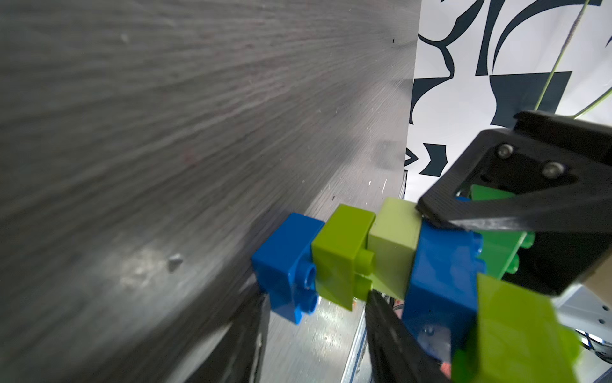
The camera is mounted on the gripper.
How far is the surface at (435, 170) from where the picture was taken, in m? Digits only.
0.637
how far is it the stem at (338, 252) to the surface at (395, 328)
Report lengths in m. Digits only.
0.029
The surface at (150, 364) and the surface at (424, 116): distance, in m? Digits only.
0.675
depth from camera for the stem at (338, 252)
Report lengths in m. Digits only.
0.078
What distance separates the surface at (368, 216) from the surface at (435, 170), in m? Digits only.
0.650
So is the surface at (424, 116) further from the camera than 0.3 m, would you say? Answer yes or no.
Yes.
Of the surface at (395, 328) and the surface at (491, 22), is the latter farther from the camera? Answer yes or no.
Yes.
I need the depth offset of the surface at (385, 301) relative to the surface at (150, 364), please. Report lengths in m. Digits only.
0.035
